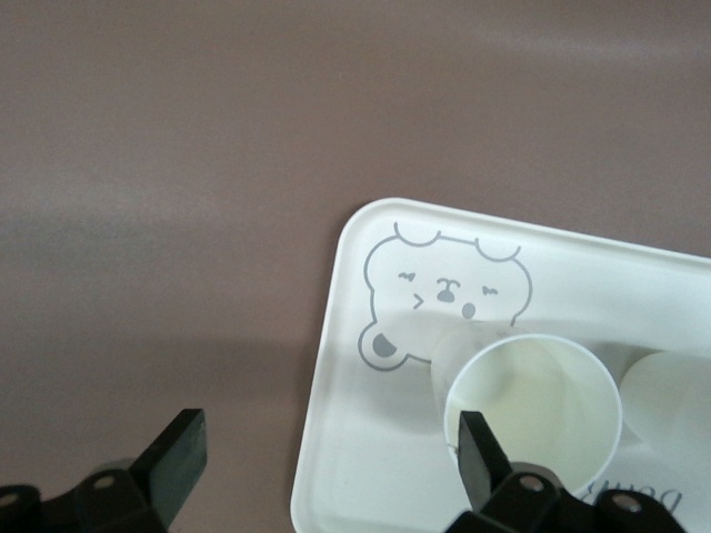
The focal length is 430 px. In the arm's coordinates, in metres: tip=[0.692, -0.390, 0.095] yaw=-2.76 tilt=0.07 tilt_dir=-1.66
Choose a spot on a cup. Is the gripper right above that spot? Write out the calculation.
Cup: at (664, 394)
Spot straight below the gripper: (337, 369)
Gap right in the image ~ 0.177 m
Gap up in the image ~ -0.011 m
Image right, in the arm's axes = (cos(yaw), sin(yaw)) = (cos(-2.76), sin(-2.76)) = (-0.928, -0.372)
Image up, in the arm's axes = (-sin(yaw), cos(yaw)) = (0.372, -0.928)
Move = gap right * image right + gap up * image up = 0.177 * (-0.928, -0.372) + (-0.011) * (0.372, -0.928) = (-0.168, -0.056) m
Goal = tip + move = (0.692, -0.390) + (-0.168, -0.056) = (0.524, -0.446) m
Length of the move = sqrt((-0.168)**2 + (-0.056)**2) = 0.177 m
Lined up (within 0.02 m)? 0.177 >= 0.02, so no
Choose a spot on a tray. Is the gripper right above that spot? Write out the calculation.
Tray: at (420, 267)
Spot straight below the gripper: (337, 369)
Gap right in the image ~ 0.052 m
Gap up in the image ~ 0.061 m
Image right, in the arm's axes = (cos(yaw), sin(yaw)) = (cos(-2.76), sin(-2.76)) = (-0.928, -0.372)
Image up, in the arm's axes = (-sin(yaw), cos(yaw)) = (0.372, -0.928)
Move = gap right * image right + gap up * image up = 0.052 * (-0.928, -0.372) + 0.061 * (0.372, -0.928) = (-0.026, -0.076) m
Goal = tip + move = (0.692, -0.390) + (-0.026, -0.076) = (0.666, -0.466) m
Length of the move = sqrt((-0.026)**2 + (-0.076)**2) = 0.080 m
Lined up (within 0.02 m)? 0.080 >= 0.02, so no
